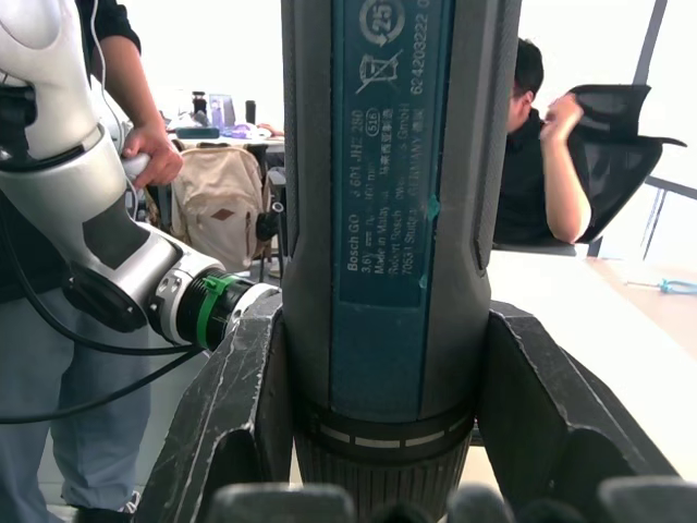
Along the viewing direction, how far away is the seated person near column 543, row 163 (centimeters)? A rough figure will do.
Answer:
95 centimeters.
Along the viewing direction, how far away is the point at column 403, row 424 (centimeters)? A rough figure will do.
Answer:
8 centimeters.
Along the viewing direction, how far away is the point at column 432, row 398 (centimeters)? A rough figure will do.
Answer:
7 centimeters.
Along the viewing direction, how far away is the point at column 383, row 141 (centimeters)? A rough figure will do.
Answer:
6 centimeters.
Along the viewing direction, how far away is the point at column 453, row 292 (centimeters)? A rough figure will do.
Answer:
7 centimeters.
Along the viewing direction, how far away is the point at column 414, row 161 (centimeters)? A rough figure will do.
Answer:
6 centimeters.
